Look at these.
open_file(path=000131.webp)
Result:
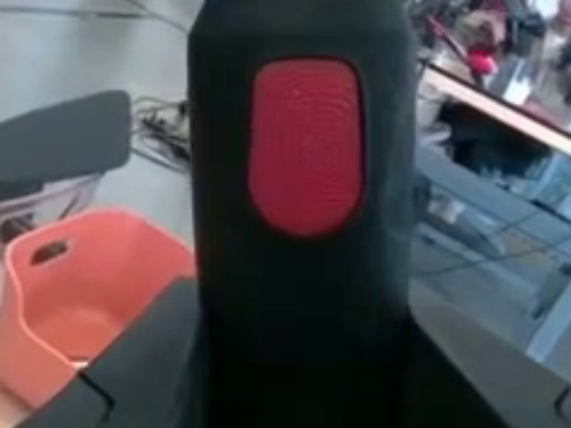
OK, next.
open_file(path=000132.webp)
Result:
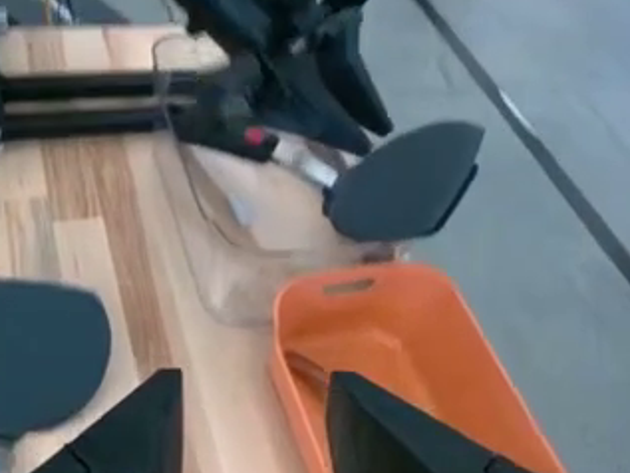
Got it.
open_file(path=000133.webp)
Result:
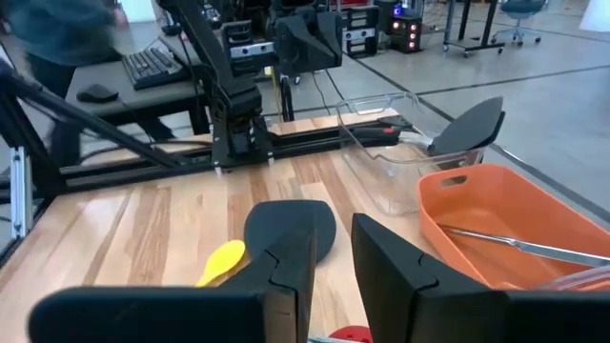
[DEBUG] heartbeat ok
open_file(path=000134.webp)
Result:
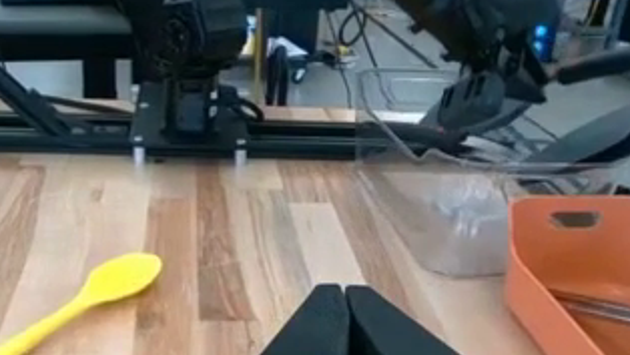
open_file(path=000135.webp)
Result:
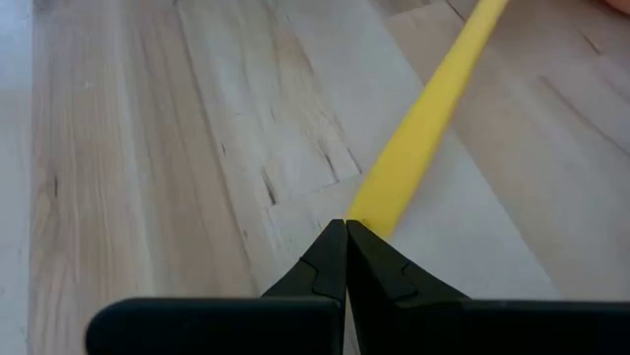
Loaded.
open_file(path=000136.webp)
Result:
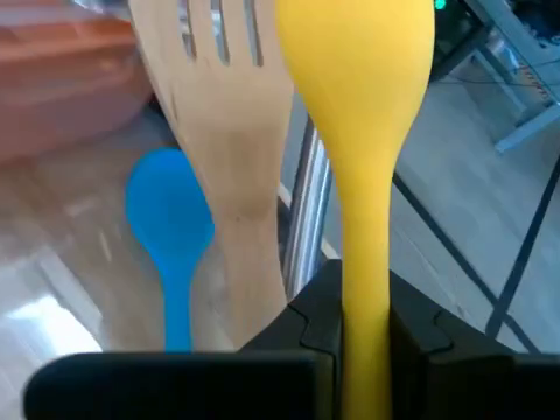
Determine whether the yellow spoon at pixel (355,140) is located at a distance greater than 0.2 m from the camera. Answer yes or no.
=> No
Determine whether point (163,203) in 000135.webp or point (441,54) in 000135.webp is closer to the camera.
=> point (163,203) in 000135.webp
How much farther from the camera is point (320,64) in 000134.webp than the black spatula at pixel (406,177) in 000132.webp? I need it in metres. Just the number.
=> 3.91
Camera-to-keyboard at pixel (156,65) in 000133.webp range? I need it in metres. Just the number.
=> 1.00
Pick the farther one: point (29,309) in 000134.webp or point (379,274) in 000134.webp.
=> point (379,274) in 000134.webp
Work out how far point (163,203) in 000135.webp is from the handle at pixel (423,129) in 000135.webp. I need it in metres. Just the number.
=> 0.10
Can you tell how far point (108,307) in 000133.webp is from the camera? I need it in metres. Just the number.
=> 0.03
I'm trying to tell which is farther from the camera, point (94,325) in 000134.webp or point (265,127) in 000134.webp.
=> point (265,127) in 000134.webp
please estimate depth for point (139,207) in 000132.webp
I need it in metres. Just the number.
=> 0.57
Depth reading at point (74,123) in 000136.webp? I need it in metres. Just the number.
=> 0.19
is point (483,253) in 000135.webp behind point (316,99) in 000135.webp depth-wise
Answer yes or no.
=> No
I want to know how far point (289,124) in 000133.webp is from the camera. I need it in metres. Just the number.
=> 0.79
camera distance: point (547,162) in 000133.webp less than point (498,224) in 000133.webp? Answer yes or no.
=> No
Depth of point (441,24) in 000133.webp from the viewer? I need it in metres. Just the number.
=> 4.98
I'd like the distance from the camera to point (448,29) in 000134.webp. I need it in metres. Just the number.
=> 0.53
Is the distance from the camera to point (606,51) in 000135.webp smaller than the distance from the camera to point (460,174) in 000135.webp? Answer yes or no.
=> No
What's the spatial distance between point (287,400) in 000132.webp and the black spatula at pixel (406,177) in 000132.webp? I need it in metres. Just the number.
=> 0.19
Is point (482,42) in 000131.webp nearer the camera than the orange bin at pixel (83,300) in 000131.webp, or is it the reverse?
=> orange bin at pixel (83,300) in 000131.webp
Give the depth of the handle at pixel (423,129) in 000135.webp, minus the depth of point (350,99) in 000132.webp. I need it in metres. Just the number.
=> -0.32
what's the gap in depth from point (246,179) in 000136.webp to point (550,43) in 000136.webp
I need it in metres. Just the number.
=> 2.03
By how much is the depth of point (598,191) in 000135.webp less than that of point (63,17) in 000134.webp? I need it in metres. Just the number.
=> 0.83
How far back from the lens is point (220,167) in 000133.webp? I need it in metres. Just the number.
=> 0.62
